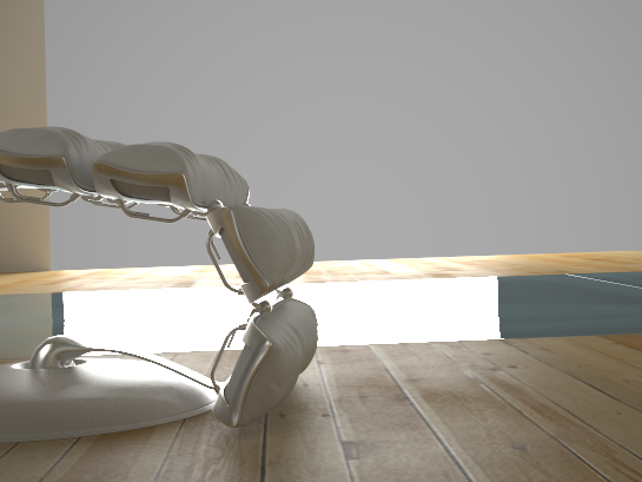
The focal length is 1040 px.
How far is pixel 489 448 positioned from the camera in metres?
1.25

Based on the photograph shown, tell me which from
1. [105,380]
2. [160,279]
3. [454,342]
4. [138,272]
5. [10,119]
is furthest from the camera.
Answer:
[10,119]

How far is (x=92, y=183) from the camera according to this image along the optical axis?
4.89 ft

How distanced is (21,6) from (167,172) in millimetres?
6397

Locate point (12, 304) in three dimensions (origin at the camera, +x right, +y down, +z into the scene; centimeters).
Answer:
(-117, 24, 402)

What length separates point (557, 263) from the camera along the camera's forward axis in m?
5.87

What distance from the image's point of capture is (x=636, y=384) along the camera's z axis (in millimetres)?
1659

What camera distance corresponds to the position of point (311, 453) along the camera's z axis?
4.12ft

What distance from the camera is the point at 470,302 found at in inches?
133

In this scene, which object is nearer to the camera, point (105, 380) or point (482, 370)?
point (105, 380)

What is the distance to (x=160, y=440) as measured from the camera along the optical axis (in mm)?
1367

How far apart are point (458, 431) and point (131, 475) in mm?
423

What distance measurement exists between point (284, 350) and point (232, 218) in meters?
0.19

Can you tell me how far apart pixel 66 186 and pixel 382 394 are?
59cm

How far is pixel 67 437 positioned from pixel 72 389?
0.11 metres

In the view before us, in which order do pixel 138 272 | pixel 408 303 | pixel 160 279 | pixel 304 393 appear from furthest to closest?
1. pixel 138 272
2. pixel 160 279
3. pixel 408 303
4. pixel 304 393

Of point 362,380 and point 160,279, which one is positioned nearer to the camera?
point 362,380

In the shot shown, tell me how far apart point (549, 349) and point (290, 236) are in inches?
34.1

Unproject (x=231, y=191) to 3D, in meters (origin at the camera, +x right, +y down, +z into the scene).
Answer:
(-0.15, -0.08, 1.72)

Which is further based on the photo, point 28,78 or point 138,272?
point 28,78

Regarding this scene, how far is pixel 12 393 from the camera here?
1.49 meters

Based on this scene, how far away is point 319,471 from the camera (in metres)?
1.16

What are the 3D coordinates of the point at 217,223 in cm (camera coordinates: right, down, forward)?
(-14, -2, 137)
